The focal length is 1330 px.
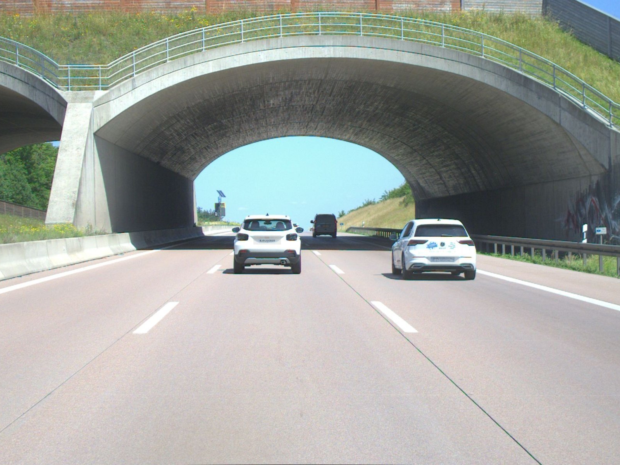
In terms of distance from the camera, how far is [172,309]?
2109 centimetres

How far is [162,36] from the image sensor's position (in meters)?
60.2

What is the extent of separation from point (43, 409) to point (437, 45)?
4916cm

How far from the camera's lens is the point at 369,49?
5868 cm

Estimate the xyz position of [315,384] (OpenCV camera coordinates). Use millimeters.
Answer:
(48, 1374, 12128)

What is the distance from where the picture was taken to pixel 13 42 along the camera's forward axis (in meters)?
59.6

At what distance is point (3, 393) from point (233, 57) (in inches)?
1867

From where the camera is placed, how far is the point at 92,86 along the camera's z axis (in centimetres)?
5607

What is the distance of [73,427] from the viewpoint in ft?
31.3

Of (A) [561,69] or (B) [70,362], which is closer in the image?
(B) [70,362]

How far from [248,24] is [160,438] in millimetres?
53273

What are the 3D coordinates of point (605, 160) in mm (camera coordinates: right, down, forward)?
(11604, -2804, 52230)

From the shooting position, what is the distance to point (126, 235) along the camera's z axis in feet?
177

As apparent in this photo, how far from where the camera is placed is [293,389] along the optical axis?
11.7 metres

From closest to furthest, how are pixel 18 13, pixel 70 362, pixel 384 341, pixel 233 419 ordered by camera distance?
1. pixel 233 419
2. pixel 70 362
3. pixel 384 341
4. pixel 18 13

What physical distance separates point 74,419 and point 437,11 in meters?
53.1

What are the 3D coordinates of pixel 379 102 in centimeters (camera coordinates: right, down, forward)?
(412, -759, 7835)

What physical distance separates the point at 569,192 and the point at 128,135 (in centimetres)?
2001

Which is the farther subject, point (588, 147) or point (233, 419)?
point (588, 147)

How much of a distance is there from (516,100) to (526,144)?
7477 mm

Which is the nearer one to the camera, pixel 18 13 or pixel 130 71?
pixel 130 71

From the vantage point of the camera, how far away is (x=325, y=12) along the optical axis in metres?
61.3

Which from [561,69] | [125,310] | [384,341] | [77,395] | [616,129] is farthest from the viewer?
[561,69]
